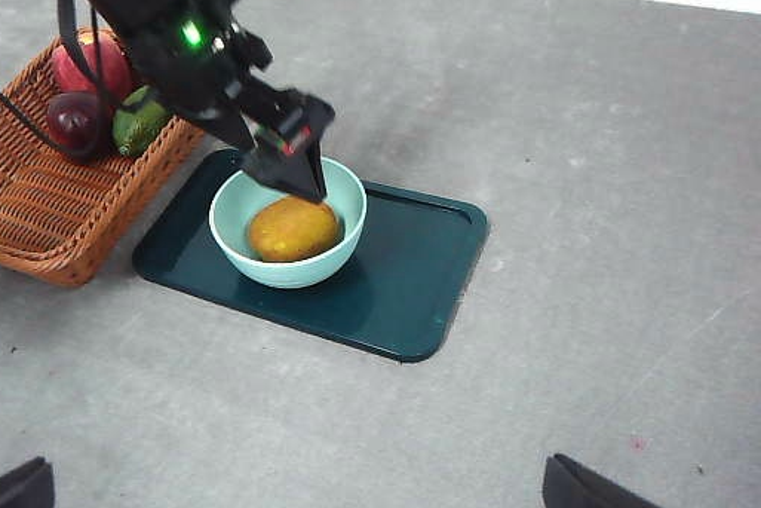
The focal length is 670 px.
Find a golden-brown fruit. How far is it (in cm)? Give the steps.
Position in the image: (295, 230)
Edge pixels: (246, 229), (341, 229)
Size in the image = 341 - 246 = 95 px
Real size ~ 7.4 cm
Depth = focal length * real size / size in the image = 670 * 7.4 / 95 = 52.2 cm
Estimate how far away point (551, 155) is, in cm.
59.5
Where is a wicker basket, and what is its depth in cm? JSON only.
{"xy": [6, 184], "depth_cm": 63.0}
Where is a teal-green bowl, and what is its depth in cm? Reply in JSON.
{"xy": [235, 239], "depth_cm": 51.8}
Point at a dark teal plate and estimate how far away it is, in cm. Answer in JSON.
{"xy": [407, 281], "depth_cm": 52.2}
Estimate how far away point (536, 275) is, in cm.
51.8
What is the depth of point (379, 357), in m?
0.488
